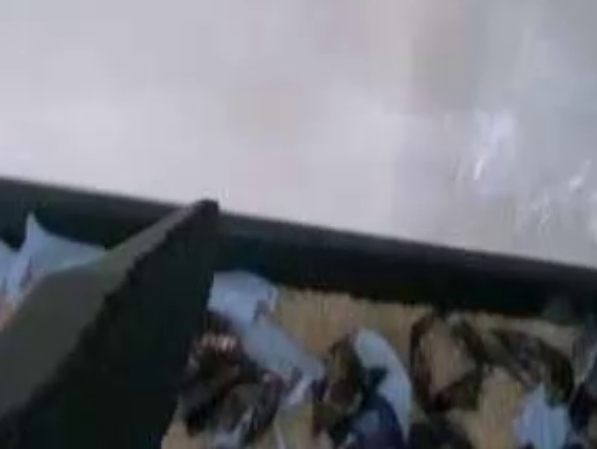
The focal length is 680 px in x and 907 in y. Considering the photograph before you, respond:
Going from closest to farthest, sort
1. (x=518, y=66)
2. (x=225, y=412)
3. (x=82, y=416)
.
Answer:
(x=82, y=416) → (x=518, y=66) → (x=225, y=412)

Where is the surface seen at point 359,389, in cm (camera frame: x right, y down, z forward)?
(4.1, 8.0, 44.4)

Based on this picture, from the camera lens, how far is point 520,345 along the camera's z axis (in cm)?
48.8

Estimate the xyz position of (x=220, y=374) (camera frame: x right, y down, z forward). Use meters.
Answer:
(-0.047, 0.072, 0.454)

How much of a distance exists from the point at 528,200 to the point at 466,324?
0.216 m

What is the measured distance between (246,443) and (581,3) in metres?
0.294

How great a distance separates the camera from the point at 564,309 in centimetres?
48.6

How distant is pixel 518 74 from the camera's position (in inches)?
10.05

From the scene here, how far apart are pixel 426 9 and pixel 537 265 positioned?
19.7 centimetres

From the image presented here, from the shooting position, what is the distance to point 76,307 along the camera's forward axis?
3.78 inches

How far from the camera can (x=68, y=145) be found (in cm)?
43.0

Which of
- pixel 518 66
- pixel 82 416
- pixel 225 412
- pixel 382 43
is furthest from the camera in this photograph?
pixel 225 412

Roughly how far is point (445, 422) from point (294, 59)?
21.5 cm

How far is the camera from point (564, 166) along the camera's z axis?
280 mm

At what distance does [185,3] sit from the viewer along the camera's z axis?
1.163ft

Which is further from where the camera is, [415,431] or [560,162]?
[415,431]

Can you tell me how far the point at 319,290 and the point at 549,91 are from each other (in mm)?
258

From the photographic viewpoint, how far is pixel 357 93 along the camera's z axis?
38.4cm

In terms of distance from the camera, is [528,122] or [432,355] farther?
[432,355]

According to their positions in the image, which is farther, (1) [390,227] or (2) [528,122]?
(1) [390,227]

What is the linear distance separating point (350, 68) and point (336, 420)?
0.174 metres

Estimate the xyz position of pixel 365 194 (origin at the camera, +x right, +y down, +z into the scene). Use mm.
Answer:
(45, -15, 439)

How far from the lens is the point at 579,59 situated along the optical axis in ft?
0.829
